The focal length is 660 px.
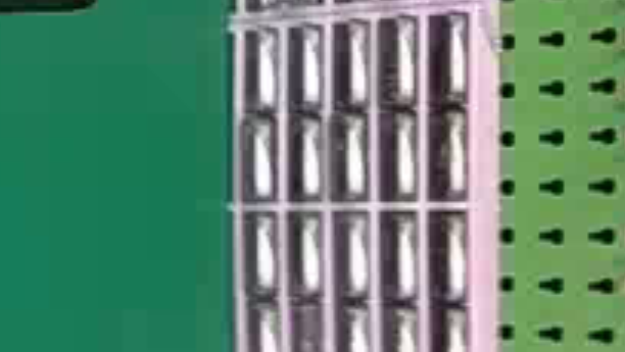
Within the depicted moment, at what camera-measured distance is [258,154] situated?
59.7cm

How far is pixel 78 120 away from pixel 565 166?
44.4 centimetres

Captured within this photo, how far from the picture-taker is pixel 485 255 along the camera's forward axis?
591mm

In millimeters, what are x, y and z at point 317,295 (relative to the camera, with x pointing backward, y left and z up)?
(-569, -5, -103)

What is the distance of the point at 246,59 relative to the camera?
613mm

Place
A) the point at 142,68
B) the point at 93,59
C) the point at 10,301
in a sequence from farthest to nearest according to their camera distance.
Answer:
the point at 142,68, the point at 93,59, the point at 10,301

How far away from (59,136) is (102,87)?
0.184 feet

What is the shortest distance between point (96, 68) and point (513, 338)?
0.455 m

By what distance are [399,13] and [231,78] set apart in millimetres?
162

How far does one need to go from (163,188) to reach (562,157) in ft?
1.253

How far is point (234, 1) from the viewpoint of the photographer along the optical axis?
24.64 inches

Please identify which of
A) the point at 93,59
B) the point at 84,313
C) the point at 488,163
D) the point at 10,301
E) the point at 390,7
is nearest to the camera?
the point at 10,301

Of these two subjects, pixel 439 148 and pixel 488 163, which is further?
pixel 488 163

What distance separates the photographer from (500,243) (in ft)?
2.168

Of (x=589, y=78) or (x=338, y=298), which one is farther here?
(x=589, y=78)

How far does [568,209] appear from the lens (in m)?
0.638

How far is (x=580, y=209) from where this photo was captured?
63.4cm

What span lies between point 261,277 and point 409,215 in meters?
0.142

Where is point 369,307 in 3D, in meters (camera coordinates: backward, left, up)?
(-0.552, -0.049, -0.111)

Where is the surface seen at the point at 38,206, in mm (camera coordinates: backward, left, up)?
(-424, 162, -20)

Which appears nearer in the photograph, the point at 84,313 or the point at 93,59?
the point at 84,313

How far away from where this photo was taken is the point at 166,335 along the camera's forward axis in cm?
51.8

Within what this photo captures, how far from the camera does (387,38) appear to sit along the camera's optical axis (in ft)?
1.847
